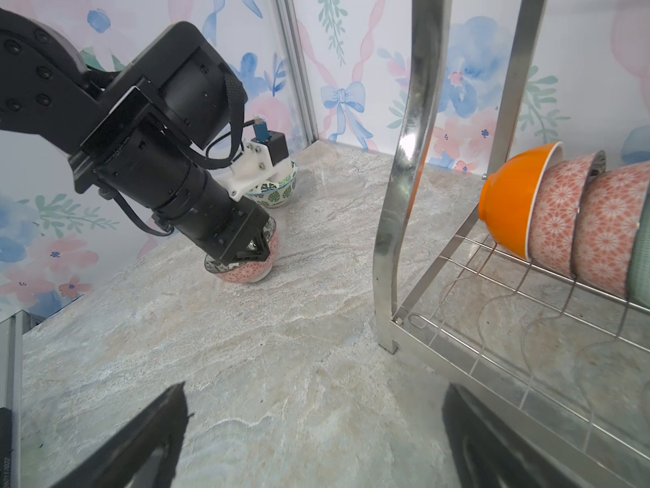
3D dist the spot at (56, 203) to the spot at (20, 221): 5.3 centimetres
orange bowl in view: yes
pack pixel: not found
